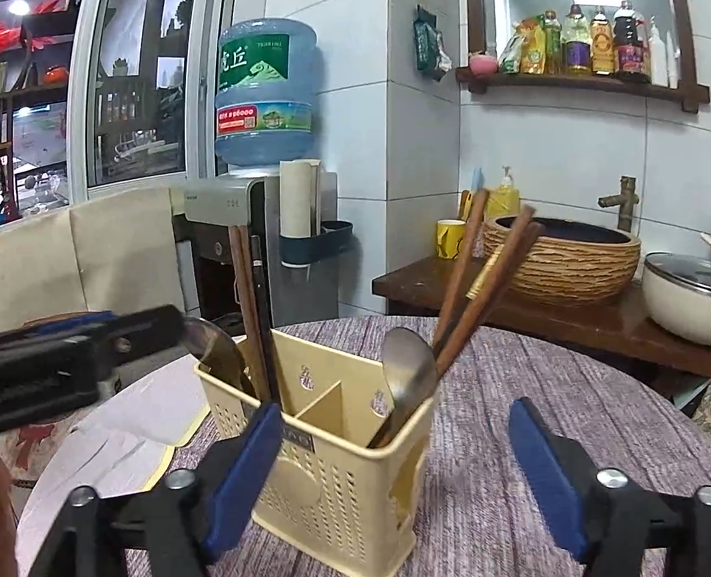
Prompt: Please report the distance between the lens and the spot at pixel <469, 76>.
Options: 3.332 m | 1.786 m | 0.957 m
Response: 0.957 m

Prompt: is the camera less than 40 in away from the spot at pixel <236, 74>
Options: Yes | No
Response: Yes

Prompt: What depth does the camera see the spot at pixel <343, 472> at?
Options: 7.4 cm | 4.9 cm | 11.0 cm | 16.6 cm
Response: 16.6 cm

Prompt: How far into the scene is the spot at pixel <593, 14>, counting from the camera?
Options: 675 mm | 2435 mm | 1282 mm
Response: 675 mm

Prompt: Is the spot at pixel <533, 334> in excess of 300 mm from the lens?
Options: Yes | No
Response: Yes

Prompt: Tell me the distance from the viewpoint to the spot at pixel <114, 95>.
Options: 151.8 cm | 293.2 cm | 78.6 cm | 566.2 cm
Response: 78.6 cm

